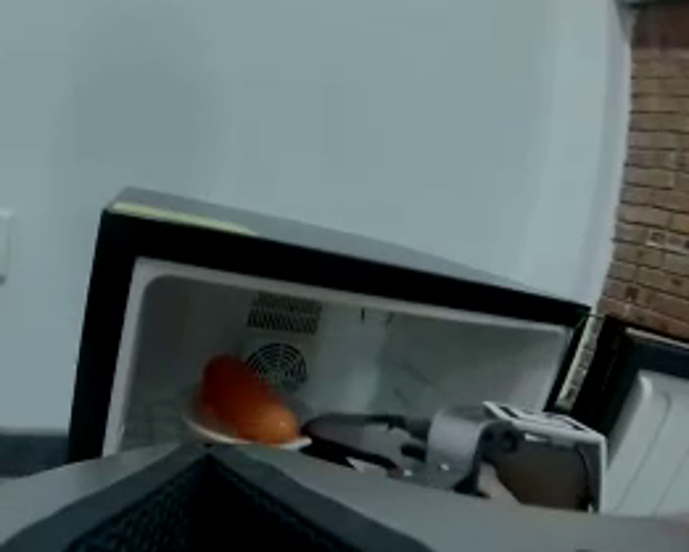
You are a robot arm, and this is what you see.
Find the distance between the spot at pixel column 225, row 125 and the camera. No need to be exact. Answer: 53 cm
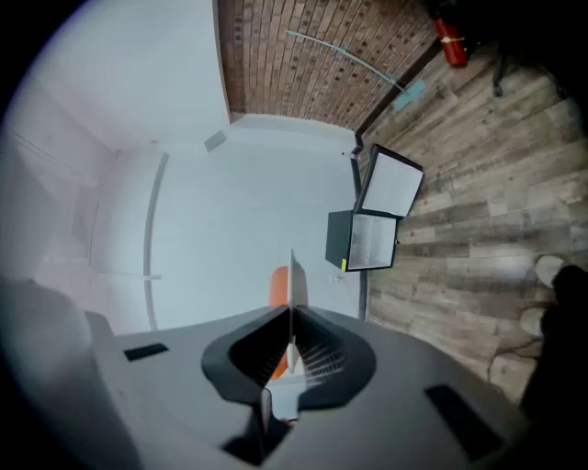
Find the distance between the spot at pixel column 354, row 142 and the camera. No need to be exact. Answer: 129 cm
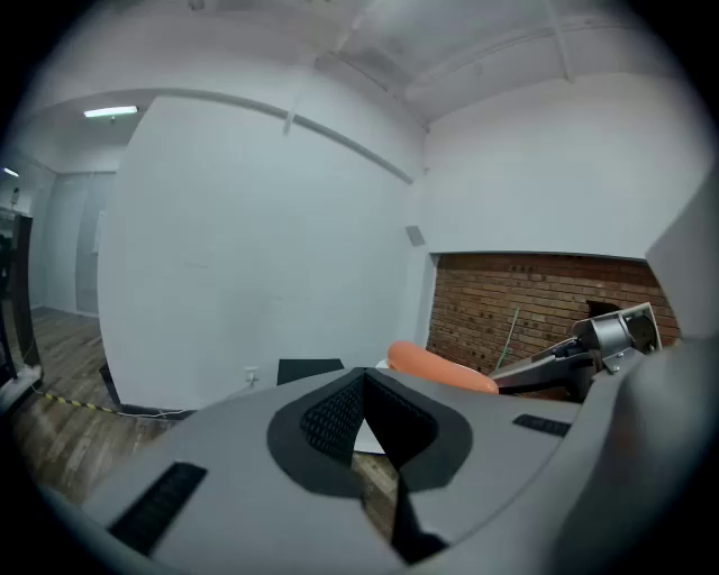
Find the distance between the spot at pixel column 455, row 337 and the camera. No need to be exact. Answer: 142 cm
